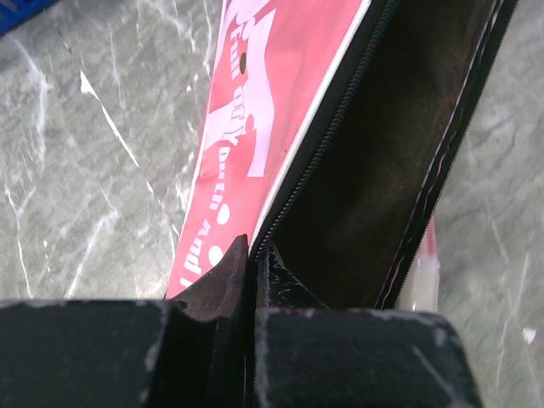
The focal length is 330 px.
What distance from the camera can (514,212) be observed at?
9.06 inches

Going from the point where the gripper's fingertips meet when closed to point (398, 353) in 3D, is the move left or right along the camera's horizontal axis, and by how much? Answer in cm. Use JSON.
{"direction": "right", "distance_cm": 1.8}

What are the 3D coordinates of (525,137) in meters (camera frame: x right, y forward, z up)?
(0.181, 0.233, 0.049)

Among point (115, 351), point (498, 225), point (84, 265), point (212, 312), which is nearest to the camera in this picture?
point (115, 351)

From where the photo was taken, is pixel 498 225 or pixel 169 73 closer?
pixel 498 225

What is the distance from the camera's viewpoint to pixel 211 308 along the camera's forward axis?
73 mm

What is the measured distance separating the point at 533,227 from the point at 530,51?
127 millimetres

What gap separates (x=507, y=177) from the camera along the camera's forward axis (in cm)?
23.3

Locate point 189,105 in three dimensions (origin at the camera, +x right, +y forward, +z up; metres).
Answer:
(-0.065, 0.265, 0.080)

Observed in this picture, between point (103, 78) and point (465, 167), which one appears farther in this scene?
point (103, 78)

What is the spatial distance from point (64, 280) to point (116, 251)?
0.166ft

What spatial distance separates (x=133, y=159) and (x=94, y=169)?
34 millimetres

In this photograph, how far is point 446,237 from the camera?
0.769ft

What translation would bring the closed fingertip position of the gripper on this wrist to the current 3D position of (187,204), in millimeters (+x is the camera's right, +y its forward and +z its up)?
(-59, 111, 19)

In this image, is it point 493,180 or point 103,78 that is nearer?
point 493,180

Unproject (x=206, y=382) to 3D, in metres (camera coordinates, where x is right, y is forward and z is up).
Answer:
(-0.011, 0.055, -0.029)

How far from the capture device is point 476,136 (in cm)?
23.7

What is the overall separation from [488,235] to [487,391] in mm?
106

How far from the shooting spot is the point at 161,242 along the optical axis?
0.852ft

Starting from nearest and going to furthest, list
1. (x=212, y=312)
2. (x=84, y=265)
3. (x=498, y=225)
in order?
(x=212, y=312) < (x=498, y=225) < (x=84, y=265)

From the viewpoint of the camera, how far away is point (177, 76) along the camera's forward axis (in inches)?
10.57

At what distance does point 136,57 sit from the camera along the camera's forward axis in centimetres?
27.4

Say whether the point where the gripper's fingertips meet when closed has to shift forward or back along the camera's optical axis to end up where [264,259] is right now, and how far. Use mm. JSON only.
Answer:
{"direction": "back", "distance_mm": 36}

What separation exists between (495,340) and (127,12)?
1.246ft

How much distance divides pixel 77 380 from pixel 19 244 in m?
0.311

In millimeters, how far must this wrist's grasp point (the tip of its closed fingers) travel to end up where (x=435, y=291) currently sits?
152

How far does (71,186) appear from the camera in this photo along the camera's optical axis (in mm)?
273
